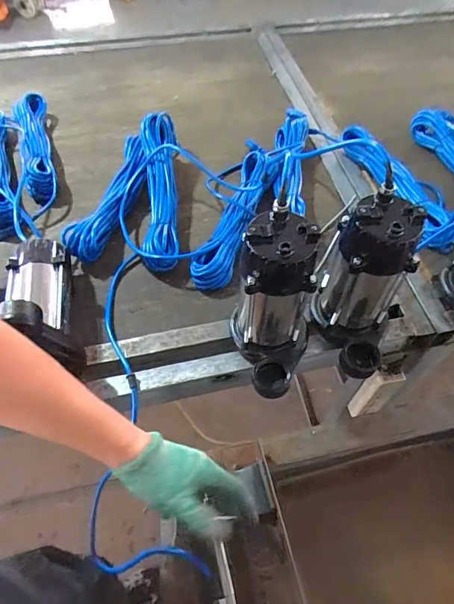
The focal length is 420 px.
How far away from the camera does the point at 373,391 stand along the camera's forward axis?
0.789 m

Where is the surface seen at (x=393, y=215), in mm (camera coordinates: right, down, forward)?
(204, -106, 515)

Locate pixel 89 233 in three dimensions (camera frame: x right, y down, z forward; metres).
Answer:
(-0.245, -0.122, 0.747)

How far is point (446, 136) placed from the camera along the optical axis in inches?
37.23

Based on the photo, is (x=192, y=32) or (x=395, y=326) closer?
(x=395, y=326)

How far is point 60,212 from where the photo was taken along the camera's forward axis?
34.59 inches

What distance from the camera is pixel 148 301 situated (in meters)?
0.728

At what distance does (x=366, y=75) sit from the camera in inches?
46.06

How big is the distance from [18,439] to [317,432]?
1.006 meters

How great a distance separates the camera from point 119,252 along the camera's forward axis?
786mm

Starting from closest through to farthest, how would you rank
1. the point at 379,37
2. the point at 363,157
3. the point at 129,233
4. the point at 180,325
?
the point at 180,325 < the point at 129,233 < the point at 363,157 < the point at 379,37

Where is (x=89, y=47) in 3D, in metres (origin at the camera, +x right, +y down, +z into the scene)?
(-0.436, -0.806, 1.329)

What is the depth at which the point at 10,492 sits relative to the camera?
119.1 cm

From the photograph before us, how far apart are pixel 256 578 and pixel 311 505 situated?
239mm

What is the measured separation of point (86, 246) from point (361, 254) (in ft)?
1.579

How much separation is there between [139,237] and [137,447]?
0.453m

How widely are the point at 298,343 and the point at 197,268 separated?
21.6cm

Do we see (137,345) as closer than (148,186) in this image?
Yes

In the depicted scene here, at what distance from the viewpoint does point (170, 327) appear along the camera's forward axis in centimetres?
69.8

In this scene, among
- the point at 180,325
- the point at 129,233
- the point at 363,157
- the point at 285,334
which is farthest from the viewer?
the point at 363,157

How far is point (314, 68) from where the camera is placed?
48.46 inches

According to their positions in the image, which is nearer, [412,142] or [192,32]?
[412,142]

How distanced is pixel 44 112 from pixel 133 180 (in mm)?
391
